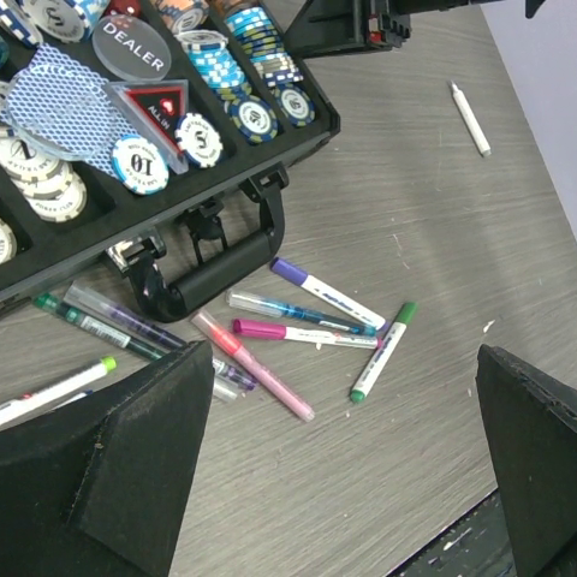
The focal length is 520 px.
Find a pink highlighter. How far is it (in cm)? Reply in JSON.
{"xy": [204, 323], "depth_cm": 37.0}
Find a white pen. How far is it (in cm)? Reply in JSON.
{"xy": [456, 90], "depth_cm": 68.8}
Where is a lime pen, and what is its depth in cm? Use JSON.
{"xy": [368, 378], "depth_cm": 44.6}
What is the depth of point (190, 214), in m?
0.35
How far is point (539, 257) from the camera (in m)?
0.69
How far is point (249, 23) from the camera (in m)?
0.41
